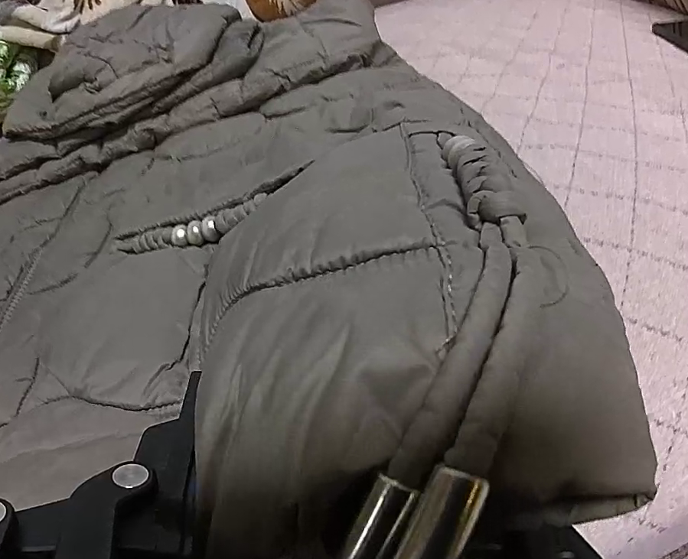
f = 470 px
the spot at pixel (243, 130) distance to camera - 28.9 centimeters
the spot at pixel (381, 415) distance to camera - 7.6 centimeters
the spot at pixel (6, 293) distance to camera - 22.3 centimeters
